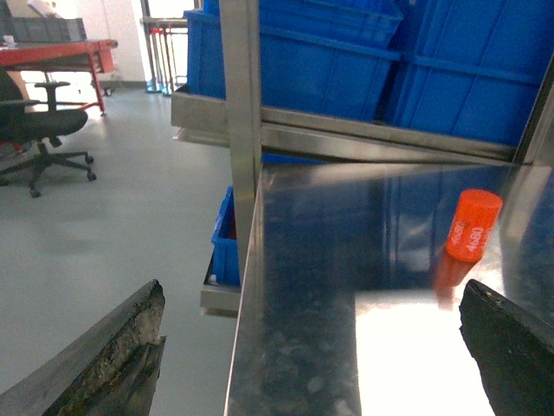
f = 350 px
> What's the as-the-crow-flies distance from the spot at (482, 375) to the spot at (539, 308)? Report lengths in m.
0.375m
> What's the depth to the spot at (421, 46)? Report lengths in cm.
71.2cm
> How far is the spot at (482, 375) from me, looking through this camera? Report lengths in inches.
3.6in
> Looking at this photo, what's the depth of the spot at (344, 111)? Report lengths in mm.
835mm
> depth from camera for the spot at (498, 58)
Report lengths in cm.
71.4cm
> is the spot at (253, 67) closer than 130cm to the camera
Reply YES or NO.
YES
